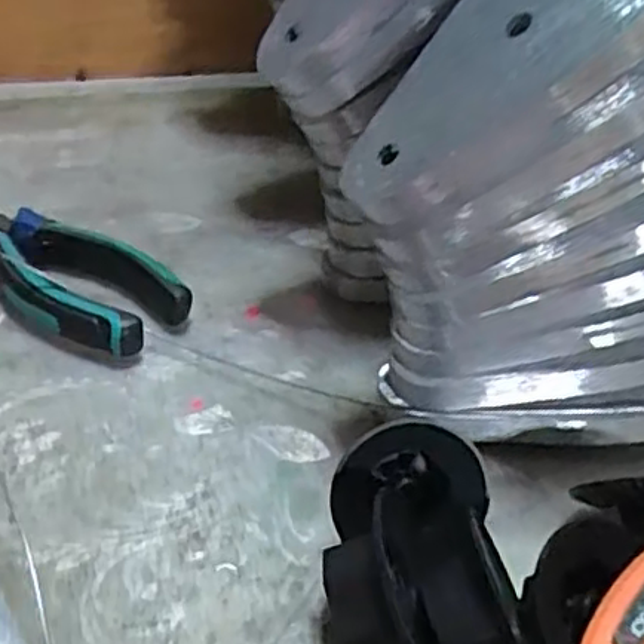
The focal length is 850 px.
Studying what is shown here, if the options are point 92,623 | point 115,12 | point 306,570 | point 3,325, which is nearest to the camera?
point 92,623

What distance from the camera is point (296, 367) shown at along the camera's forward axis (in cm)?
33.5

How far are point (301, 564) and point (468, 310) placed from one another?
9.8 cm

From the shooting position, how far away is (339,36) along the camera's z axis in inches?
11.76

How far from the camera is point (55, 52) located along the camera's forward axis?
0.543 metres

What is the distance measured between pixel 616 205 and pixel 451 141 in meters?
0.055

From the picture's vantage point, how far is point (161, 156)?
0.453m

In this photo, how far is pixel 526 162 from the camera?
9.73 inches

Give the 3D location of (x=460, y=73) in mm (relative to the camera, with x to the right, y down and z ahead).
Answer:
(41, -74, 257)

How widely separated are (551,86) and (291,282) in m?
0.171

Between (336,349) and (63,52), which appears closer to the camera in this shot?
(336,349)

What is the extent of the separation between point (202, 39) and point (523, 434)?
33.2cm

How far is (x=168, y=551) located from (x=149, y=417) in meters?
0.059

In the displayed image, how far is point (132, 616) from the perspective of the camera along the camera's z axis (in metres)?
0.243

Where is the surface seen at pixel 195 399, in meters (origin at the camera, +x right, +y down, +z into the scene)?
(-0.048, 0.029, 0.315)

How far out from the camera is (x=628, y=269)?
0.276 meters

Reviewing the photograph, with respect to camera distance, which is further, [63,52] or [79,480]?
[63,52]

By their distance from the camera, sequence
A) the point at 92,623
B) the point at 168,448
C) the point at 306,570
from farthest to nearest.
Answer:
the point at 168,448, the point at 306,570, the point at 92,623

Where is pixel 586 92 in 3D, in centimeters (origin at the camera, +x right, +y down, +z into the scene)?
(7.2, -6.3, 23.7)

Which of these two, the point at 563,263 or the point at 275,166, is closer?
the point at 563,263

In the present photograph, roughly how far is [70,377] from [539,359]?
17.2 cm

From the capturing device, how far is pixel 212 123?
496 mm

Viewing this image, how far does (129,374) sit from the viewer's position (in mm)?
325
